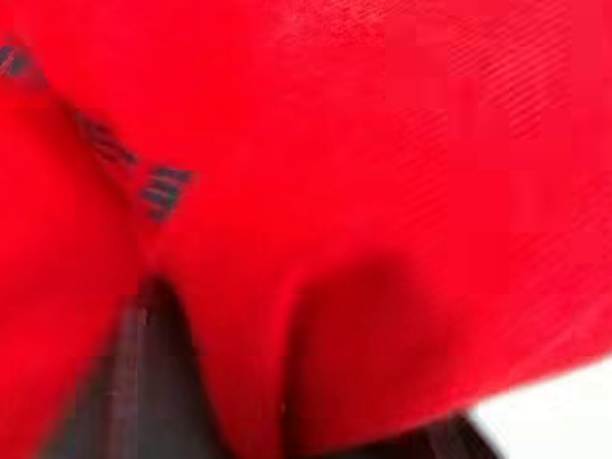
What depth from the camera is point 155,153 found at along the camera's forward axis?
0.079 meters

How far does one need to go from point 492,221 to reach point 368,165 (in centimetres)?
1.1

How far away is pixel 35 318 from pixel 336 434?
0.042 m

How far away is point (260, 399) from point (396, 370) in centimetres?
1.2

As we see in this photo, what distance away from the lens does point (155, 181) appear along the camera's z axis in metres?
0.078

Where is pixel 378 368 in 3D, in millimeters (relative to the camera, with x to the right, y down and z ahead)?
(6, 11, 64)

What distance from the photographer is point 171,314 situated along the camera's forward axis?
66 mm

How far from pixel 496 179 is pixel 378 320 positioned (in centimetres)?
1.5

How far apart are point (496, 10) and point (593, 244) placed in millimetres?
22

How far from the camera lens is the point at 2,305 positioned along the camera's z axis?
90 mm

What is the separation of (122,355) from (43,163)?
0.127 ft

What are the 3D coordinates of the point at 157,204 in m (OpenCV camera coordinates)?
(-0.015, -0.003, 0.078)

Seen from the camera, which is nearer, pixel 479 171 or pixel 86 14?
pixel 479 171

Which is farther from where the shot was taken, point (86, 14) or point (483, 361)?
point (86, 14)

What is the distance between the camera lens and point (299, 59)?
71 millimetres

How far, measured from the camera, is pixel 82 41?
0.281 ft

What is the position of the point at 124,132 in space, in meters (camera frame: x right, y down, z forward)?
(-0.020, -0.011, 0.083)

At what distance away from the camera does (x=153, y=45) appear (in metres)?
0.080

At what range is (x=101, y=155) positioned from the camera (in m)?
0.088

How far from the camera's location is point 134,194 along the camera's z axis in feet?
0.269
